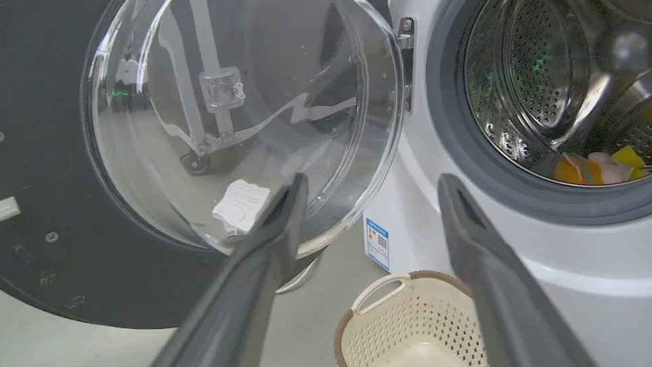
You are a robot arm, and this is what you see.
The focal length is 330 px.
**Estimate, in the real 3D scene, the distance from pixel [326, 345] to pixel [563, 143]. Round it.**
67 cm

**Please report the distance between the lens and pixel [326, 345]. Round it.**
64 cm

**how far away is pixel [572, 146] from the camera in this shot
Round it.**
66 cm

